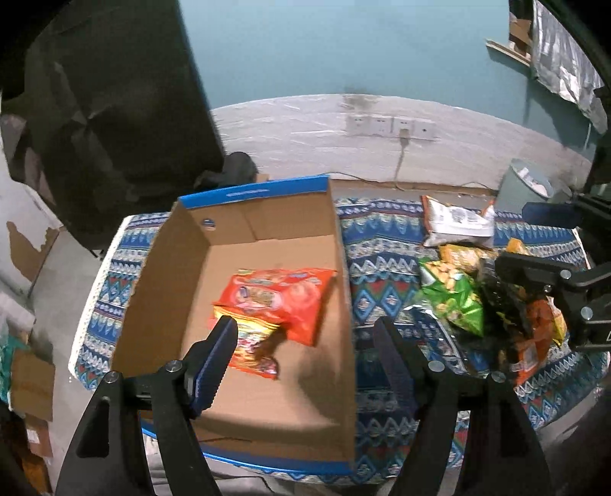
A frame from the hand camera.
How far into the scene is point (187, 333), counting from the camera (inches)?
The depth of point (187, 333) is 11.5 inches.

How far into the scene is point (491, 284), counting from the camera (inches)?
The depth of point (491, 284) is 7.6 inches.

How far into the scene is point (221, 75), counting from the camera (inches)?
The depth of point (221, 75) is 23.7 inches.

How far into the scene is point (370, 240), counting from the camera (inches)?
The depth of point (370, 240) is 13.1 inches.

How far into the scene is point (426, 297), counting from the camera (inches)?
The depth of point (426, 297) is 10.2 inches.

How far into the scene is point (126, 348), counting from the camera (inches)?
The depth of point (126, 348) is 7.1 inches.

